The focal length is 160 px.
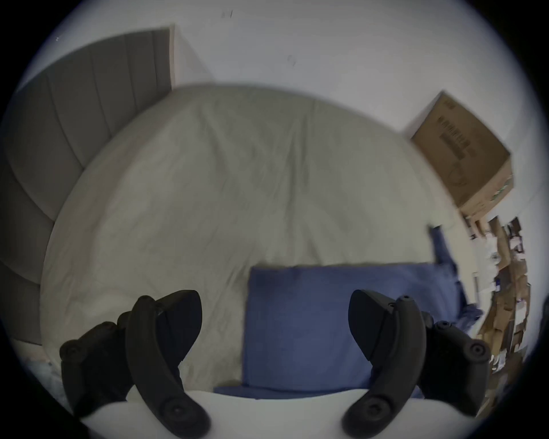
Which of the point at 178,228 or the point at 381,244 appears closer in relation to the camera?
the point at 178,228

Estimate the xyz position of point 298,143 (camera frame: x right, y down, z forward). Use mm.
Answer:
(54, -174, 342)

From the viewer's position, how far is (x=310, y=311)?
16.9 cm

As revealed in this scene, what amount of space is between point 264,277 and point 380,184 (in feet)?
1.123

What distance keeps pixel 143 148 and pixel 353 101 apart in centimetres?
94.5

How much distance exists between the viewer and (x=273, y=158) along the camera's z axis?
0.973 ft

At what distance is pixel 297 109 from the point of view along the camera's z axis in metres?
0.468

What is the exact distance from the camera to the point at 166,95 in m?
0.454

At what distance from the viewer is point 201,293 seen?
16.0 cm

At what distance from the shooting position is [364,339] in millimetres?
65

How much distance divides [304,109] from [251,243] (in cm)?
52.2

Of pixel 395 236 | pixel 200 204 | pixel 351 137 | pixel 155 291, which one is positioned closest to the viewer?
pixel 155 291

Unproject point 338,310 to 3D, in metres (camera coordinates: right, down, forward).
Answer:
(0.079, 0.113, 0.173)

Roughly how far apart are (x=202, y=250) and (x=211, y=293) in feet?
0.175

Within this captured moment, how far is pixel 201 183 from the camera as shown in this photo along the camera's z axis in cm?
23.7

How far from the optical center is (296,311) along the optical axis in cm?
16.7

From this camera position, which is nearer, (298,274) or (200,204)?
(298,274)

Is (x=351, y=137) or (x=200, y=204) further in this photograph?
(x=351, y=137)

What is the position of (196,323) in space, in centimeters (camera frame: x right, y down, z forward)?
(-4.9, 6.4, 8.1)

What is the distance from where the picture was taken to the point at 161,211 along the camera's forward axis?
0.656 ft

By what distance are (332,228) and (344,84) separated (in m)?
0.819

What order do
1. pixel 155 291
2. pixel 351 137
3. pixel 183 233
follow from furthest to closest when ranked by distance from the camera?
pixel 351 137 → pixel 183 233 → pixel 155 291

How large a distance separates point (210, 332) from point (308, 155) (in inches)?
13.75
